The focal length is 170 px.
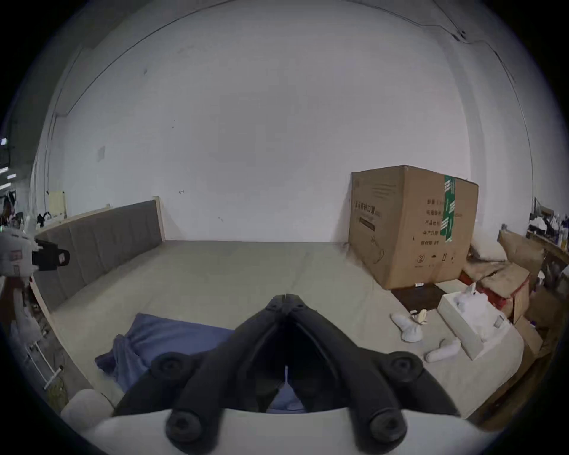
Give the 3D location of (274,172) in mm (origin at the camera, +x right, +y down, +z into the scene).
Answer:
(-64, -367, 1071)

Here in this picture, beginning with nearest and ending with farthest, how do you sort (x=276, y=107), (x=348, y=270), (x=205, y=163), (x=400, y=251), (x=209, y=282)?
(x=400, y=251) < (x=209, y=282) < (x=348, y=270) < (x=276, y=107) < (x=205, y=163)

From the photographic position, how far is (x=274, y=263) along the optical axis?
856mm

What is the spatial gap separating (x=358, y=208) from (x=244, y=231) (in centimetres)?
78.8

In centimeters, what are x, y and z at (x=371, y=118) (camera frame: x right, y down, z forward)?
(61.7, -77.5, 92.0)

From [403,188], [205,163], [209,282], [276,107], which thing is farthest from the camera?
[205,163]

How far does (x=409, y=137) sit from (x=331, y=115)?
63.1 cm

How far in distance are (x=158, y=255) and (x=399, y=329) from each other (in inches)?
51.49

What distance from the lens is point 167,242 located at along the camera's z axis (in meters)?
1.162

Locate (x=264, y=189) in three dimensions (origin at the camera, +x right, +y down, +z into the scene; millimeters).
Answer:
(-133, -255, 1104)

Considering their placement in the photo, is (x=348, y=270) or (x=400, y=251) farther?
(x=348, y=270)

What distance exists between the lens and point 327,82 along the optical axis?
872 mm

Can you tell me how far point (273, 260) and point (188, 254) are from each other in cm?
56.0

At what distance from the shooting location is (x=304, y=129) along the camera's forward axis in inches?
38.78

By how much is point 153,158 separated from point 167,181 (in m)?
0.277

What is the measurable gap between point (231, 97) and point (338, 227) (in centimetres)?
122.0

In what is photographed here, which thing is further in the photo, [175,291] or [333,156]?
[333,156]

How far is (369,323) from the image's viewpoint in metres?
0.429

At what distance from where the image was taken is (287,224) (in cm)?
115.6

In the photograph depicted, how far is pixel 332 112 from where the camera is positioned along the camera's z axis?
3.079ft

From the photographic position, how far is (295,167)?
1056 millimetres

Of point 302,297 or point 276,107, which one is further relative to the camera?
point 276,107

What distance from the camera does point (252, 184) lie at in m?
1.100
